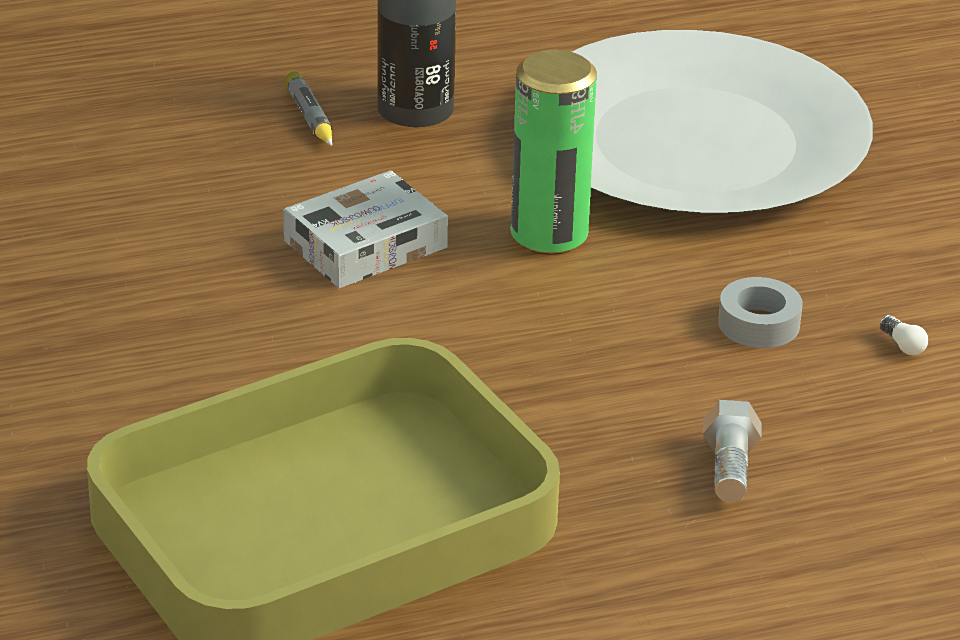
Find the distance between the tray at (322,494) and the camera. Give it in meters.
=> The depth is 1.63 m.
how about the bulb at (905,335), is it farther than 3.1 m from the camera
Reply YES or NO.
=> NO.
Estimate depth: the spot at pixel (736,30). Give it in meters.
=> The camera is 2.11 m from the spot at pixel (736,30).
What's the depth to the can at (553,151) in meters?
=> About 1.80 m from the camera.
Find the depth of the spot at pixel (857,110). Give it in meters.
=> 1.98 m or so.
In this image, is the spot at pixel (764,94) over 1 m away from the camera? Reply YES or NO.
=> YES.
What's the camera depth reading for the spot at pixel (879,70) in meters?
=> The camera is 2.06 m from the spot at pixel (879,70).
